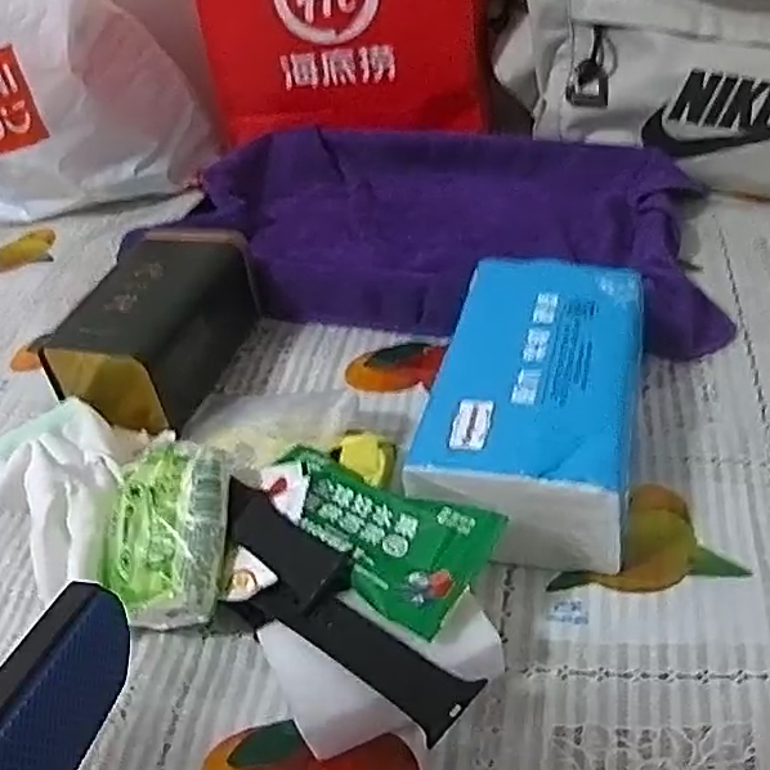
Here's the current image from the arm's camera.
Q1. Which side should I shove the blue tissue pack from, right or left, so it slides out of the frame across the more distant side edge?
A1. right

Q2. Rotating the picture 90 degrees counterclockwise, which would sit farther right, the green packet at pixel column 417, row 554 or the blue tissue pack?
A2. the green packet

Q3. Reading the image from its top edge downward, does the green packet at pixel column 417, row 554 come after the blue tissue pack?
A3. yes

